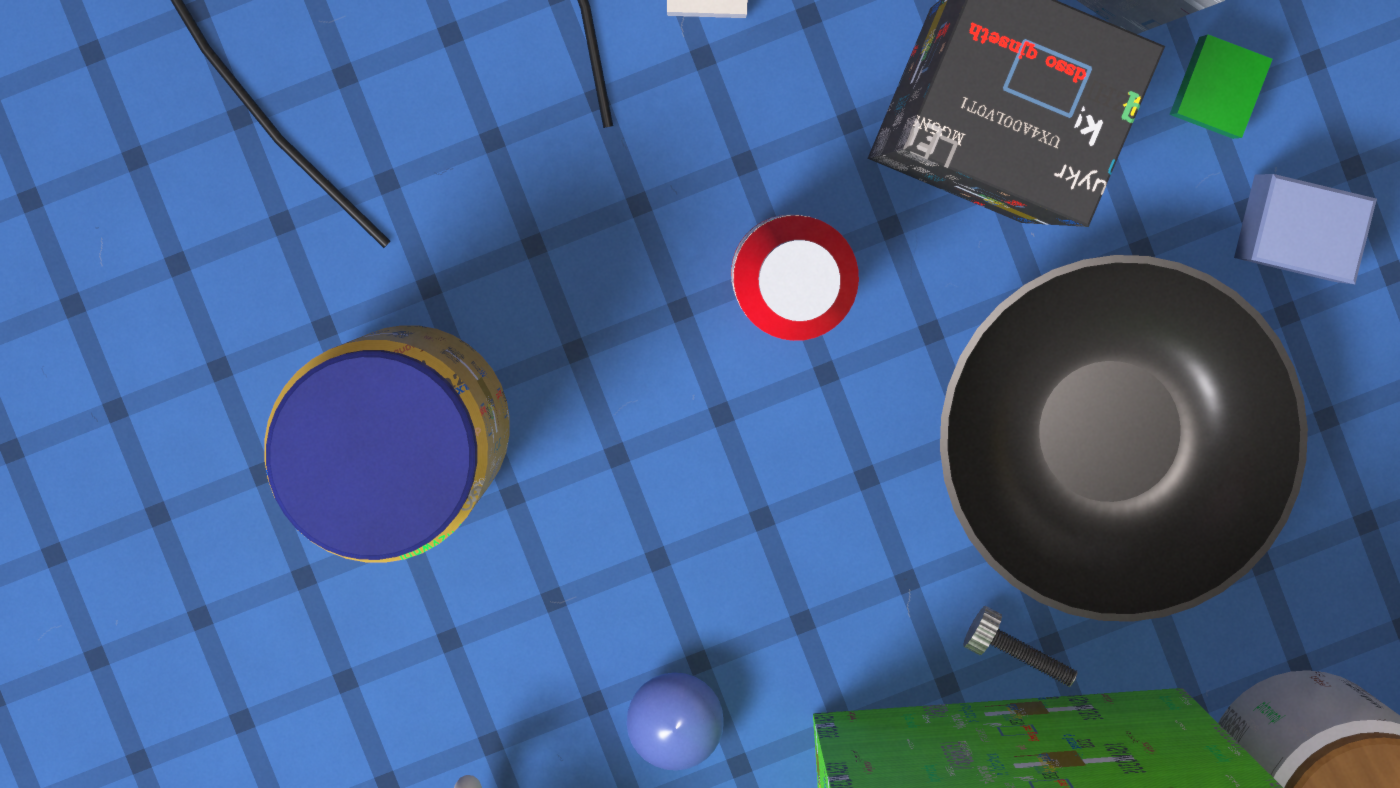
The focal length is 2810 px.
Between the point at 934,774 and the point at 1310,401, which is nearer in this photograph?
the point at 934,774

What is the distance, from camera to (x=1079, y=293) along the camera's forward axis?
1.141 meters

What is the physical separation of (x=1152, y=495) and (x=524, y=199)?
0.286 metres

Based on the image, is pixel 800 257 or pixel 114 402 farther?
pixel 114 402

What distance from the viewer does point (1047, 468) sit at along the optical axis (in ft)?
3.809

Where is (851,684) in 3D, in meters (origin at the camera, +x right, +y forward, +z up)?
(0.063, 1.171, -0.121)

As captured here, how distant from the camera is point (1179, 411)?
3.805ft

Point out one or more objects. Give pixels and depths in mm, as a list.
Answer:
- jar (386, 442): 1013 mm
- bottle (794, 277): 1045 mm

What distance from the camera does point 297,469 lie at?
101.4cm

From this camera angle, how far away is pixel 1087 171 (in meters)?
0.959

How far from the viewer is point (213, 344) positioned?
116.1cm

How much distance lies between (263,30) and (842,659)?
35.3 cm

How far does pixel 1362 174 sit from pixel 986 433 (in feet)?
0.618

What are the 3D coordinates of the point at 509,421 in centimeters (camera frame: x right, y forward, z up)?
(-7.8, 115.6, -1.1)

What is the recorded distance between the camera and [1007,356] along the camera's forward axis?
114.8cm

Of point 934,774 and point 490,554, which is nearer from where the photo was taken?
point 934,774

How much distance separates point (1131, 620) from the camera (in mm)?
1128

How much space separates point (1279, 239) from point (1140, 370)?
0.267ft
